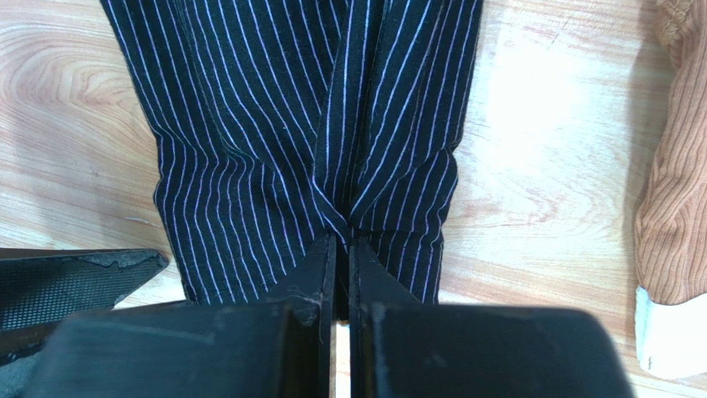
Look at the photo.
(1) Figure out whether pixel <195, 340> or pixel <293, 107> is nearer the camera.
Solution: Pixel <195, 340>
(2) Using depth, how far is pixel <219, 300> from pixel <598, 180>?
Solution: 15.8cm
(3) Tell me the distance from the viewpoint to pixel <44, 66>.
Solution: 15.9cm
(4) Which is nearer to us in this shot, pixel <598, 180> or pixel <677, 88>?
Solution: Pixel <677, 88>
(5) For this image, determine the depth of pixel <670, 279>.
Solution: 12.9cm
